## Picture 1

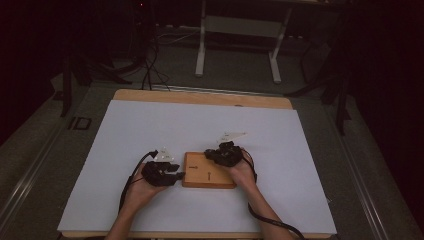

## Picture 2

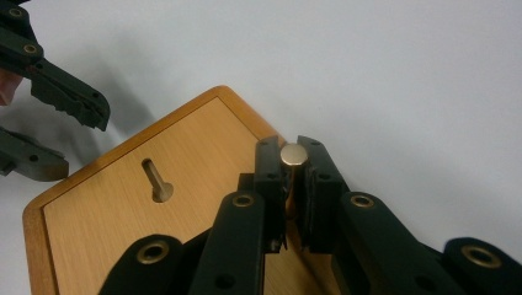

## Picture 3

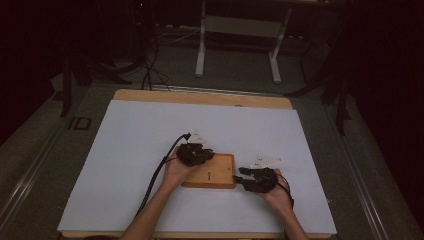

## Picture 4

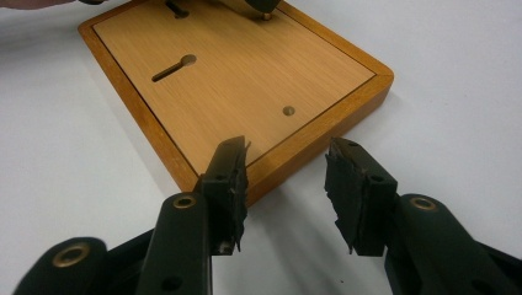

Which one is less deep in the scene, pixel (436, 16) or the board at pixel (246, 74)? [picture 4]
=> board at pixel (246, 74)
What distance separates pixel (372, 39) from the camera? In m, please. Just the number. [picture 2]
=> 0.189
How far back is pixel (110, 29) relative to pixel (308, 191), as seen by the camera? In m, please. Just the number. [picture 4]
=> 0.045
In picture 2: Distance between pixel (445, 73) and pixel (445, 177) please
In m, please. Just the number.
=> 0.073
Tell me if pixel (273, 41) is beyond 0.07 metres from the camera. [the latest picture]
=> yes
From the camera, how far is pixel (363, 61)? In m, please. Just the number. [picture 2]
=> 0.178
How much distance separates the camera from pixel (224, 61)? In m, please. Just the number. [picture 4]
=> 0.152
